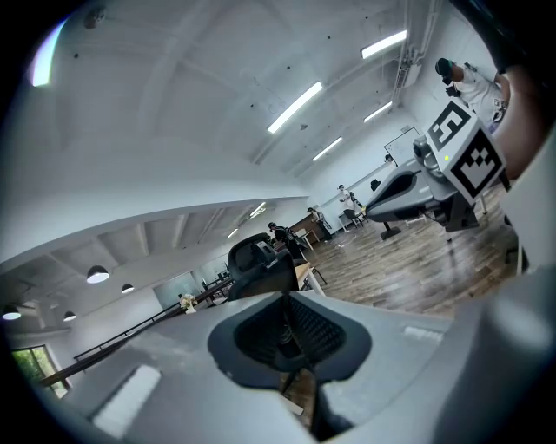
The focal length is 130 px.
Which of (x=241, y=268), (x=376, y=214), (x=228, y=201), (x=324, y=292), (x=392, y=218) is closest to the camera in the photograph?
(x=392, y=218)

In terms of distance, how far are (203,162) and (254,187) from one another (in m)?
1.32

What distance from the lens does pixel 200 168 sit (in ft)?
7.12

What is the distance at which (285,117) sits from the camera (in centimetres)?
181.2

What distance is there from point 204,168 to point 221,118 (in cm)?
103.8

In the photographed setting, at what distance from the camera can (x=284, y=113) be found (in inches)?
68.39

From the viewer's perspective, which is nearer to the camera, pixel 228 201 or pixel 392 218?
pixel 392 218

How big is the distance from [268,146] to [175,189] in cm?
246.1

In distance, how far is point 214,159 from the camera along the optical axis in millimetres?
2512

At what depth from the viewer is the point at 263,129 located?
106.42 inches

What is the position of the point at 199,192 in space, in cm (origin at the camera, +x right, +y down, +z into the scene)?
(-138.4, -54.5, 196.7)

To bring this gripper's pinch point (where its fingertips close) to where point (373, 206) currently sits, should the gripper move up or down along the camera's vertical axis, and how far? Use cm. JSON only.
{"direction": "up", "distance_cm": 8.5}

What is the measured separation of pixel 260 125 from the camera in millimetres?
2543

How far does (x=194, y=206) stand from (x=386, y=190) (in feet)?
7.36

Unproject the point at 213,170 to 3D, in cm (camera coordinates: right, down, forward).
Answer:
(-140.2, -113.0, 240.3)

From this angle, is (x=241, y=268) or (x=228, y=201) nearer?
(x=241, y=268)

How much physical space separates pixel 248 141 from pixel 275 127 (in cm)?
115.9

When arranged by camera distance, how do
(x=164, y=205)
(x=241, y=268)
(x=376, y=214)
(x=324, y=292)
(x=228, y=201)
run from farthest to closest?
(x=228, y=201) → (x=324, y=292) → (x=164, y=205) → (x=241, y=268) → (x=376, y=214)

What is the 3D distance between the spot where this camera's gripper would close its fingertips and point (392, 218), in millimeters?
167

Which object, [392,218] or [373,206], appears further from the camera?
[373,206]

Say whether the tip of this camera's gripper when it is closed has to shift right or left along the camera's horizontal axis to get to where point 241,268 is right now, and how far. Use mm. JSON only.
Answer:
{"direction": "left", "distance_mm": 209}

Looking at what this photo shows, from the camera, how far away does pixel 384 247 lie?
2066 millimetres

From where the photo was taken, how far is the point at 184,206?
5.470 feet

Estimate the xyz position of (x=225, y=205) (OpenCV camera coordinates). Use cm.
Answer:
(-108.2, -38.8, 239.9)

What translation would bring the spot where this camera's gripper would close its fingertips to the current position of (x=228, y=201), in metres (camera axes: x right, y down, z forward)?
(-1.004, -0.501, 2.253)

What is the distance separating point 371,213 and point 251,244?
59.1cm

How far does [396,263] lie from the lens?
4.752ft
